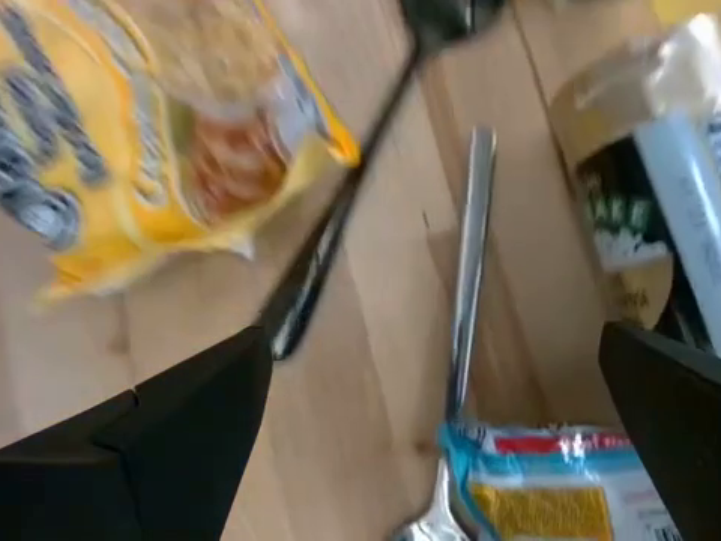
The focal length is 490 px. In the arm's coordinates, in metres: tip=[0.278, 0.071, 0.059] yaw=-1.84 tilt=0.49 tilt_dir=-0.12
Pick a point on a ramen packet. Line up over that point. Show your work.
Ramen packet: pixel (135, 136)
Spot straight below the gripper: (445, 341)
Offset right in the image ≈ -0.097 m
Offset up in the image ≈ 0.065 m
Image right, in the arm's axes = (cos(yaw), sin(yaw)) = (cos(-1.84), sin(-1.84)) = (-0.266, -0.964)
Image up, in the arm's axes = (-sin(yaw), cos(yaw)) = (0.964, -0.266)
Move = offset right × image right + offset up × image up = -0.097 × (-0.266, -0.964) + 0.065 × (0.964, -0.266) = (0.088, 0.076) m
New position = tip + move = (0.278, 0.071) + (0.088, 0.076) = (0.366, 0.147) m
Length of the move = √(0.088² + 0.076²) = 0.116 m
Lined up before the move (within 0.02 m)? 0.116 ≥ 0.02, so no
